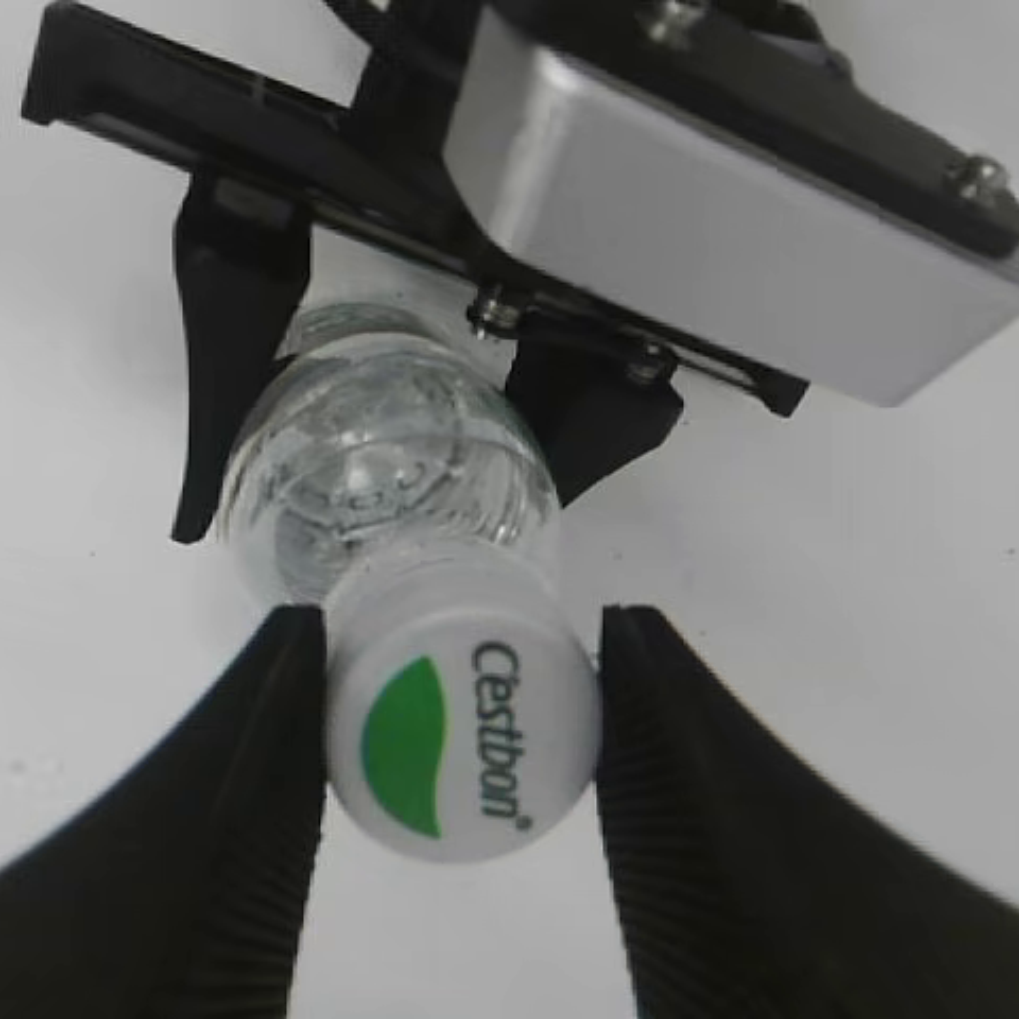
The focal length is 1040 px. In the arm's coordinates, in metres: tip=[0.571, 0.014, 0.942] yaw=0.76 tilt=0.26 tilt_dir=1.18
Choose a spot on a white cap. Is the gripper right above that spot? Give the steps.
White cap: at (457, 724)
Where the gripper would land: (466, 689)
Gap right in the image ≈ -0.004 m
Gap up in the image ≈ 0.002 m
Image right, in the arm's axes = (cos(yaw), sin(yaw)) = (cos(0.76), sin(0.76)) = (0.725, 0.689)
Image up, in the arm's axes = (-sin(yaw), cos(yaw)) = (-0.689, 0.725)
Move = gap right × image right + gap up × image up = -0.004 × (0.725, 0.689) + 0.002 × (-0.689, 0.725) = (-0.004, -0.001) m
Target = tip + move = (0.571, 0.014) + (-0.004, -0.001) = (0.567, 0.013) m
Distance to move = √((-0.004)² + (-0.001)²) = 0.004 m
Lined up (within 0.02 m)? 0.004 < 0.02, so yes
